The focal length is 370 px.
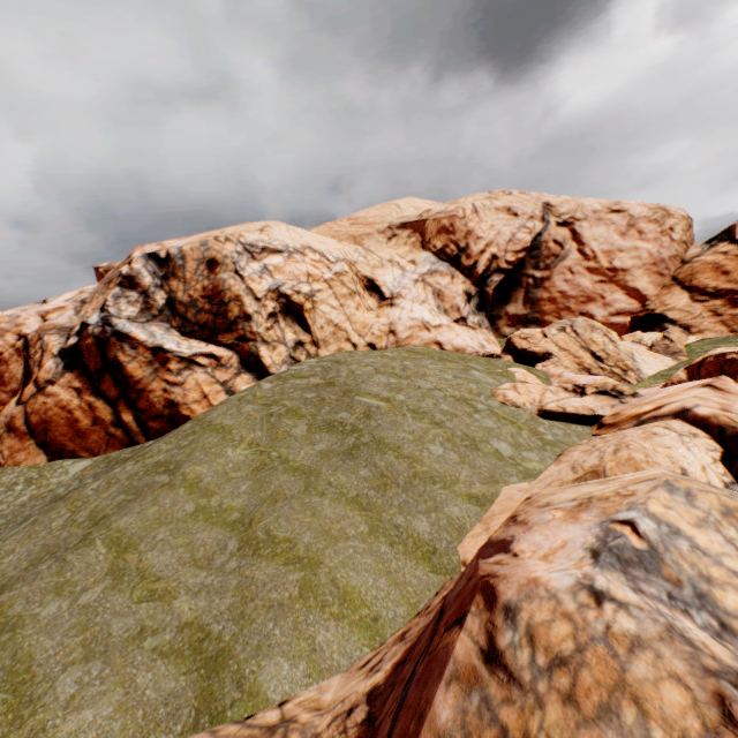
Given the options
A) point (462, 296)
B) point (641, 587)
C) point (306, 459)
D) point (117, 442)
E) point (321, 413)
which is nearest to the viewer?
point (641, 587)

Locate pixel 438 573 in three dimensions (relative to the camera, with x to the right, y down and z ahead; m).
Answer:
(2.09, 6.14, 11.08)

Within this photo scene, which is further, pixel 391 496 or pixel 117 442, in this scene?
pixel 117 442

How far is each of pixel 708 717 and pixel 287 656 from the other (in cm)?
839

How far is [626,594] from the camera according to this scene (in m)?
3.29

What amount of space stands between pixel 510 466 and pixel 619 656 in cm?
1318

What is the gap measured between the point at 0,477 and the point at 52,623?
20.3m

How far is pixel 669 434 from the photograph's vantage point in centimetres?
1311

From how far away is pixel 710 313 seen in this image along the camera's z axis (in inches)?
1255

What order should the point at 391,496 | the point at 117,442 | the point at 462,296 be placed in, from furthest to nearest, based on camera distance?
the point at 462,296, the point at 117,442, the point at 391,496

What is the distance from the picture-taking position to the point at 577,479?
12.1 metres

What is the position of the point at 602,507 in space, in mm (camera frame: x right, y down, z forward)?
(3031, 1803, 4789)

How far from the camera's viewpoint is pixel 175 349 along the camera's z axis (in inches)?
973

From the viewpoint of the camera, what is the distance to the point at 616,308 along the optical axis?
3697 cm

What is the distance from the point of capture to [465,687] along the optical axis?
337 cm

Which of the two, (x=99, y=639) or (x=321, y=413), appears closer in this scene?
(x=99, y=639)

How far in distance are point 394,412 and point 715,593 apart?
1523 cm

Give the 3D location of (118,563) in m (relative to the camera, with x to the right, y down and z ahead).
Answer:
(-8.25, 6.39, 12.14)

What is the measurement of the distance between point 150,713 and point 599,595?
980cm

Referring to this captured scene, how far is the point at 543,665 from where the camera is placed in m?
3.10

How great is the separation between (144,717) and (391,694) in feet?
20.8

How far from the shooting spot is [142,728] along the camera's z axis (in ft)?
25.3

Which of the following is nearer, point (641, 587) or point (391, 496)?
point (641, 587)
